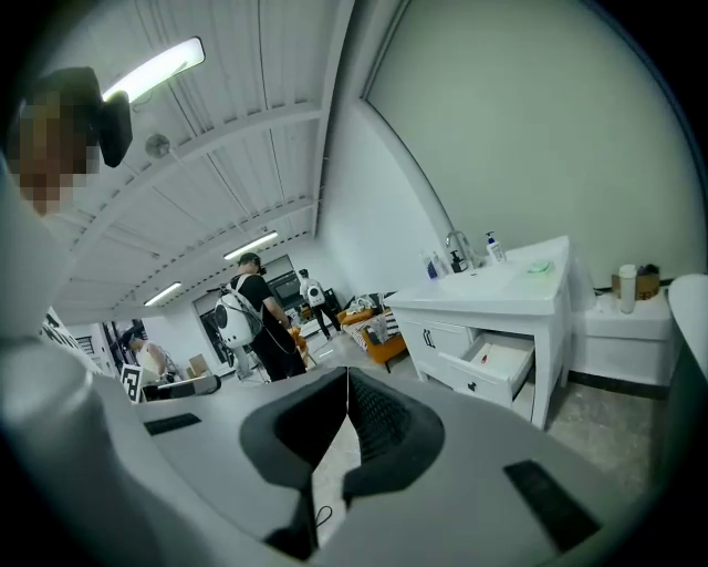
**What's nearer the camera in this picture, the white sink cabinet at column 483, row 291 or the spot at column 291, row 160?**
the white sink cabinet at column 483, row 291

**What's nearer the camera in this picture, the spot at column 207, row 227 or the spot at column 235, row 161?**
the spot at column 235, row 161

**What's nearer the camera in this picture, the spot at column 443, row 361 or the spot at column 472, row 239?**
the spot at column 443, row 361

**What's nearer the camera in this picture, the spot at column 314, row 331 or the spot at column 422, row 185?**
the spot at column 422, row 185

**I need the actual distance from the white sink cabinet at column 483, row 291 to the spot at column 314, row 331, not the on-screen one. Answer in m.**
4.07 m

**Give me the direct distance from the spot at column 422, row 185 to the spot at column 207, row 227. Answer in m.**
3.13 m

